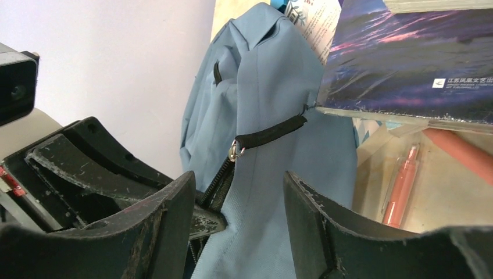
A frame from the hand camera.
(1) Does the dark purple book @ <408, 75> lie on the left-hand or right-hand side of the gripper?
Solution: From what I can see, right.
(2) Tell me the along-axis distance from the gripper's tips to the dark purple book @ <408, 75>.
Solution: Around 2.2 centimeters forward.
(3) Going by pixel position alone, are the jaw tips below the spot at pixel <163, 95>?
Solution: Yes.
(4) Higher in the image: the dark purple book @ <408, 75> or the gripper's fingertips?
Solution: The dark purple book @ <408, 75> is higher in the image.
